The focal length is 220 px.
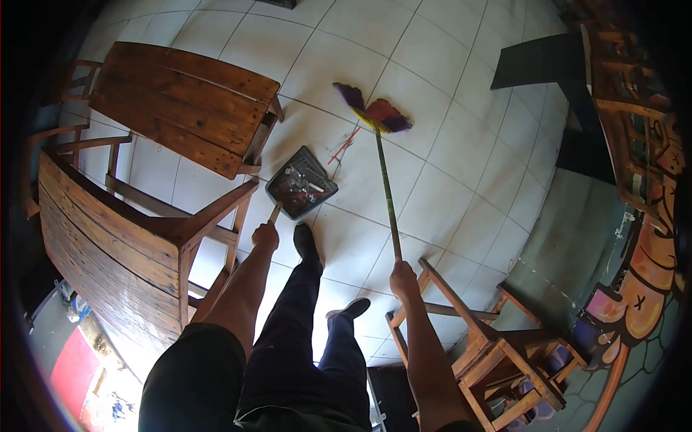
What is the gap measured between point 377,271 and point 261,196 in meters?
0.781

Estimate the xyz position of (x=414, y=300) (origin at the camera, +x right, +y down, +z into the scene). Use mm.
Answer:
(139, 171, 457)

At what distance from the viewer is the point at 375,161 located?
3.426 ft

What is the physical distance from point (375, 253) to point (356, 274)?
6.51 inches

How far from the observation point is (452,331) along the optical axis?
1692mm

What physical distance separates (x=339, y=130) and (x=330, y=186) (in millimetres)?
270

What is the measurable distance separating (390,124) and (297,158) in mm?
463

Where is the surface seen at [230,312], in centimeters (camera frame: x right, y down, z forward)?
(-19.0, 14.1, 29.0)

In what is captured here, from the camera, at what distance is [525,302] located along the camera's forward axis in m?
1.242

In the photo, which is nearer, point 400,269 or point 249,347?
point 249,347

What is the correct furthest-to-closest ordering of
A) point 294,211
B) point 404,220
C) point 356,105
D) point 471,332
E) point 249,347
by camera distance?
1. point 404,220
2. point 294,211
3. point 356,105
4. point 471,332
5. point 249,347

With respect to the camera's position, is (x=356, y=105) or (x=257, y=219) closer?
(x=356, y=105)

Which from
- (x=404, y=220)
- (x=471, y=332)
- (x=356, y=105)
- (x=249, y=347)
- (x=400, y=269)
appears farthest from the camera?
(x=404, y=220)

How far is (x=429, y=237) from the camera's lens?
1.262m

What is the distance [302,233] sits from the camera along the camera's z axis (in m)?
1.042

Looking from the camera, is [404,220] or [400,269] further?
[404,220]

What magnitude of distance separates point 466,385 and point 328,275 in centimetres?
93.8

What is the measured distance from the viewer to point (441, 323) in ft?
5.261

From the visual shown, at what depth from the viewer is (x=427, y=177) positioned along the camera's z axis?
1131 mm

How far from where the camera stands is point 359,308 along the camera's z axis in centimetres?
124.4

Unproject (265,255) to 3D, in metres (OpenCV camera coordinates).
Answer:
(-0.212, 0.080, 0.510)

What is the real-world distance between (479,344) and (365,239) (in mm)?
789

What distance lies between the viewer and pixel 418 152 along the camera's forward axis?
105.9cm
